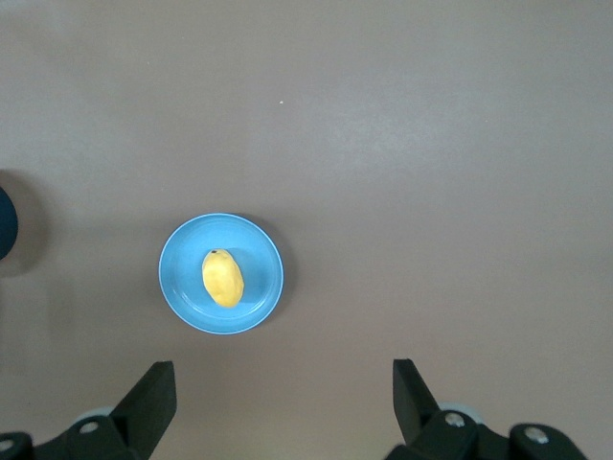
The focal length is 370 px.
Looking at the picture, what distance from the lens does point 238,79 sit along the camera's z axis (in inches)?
21.85

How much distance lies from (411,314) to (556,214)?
10.87 inches

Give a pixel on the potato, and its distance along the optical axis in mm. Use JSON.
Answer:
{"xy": [221, 279], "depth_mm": 535}

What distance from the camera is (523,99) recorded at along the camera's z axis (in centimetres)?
55.0

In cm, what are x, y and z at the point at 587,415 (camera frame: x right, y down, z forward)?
(47.4, 31.3, 62.6)

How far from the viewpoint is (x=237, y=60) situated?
0.551 metres

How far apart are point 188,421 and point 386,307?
39.9cm

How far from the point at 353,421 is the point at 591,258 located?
47.2 cm

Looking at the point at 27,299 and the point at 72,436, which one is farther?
the point at 27,299

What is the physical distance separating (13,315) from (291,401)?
19.42 inches

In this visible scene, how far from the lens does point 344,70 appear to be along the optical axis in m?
0.550

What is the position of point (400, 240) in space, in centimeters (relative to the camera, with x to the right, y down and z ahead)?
(14.5, 1.3, 58.7)

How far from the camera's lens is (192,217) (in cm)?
58.9

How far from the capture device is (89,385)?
0.639 meters

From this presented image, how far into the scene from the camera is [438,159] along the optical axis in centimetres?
56.7

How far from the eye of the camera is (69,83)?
0.562 metres

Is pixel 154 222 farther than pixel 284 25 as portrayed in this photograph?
Yes

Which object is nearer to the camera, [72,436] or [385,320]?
[72,436]
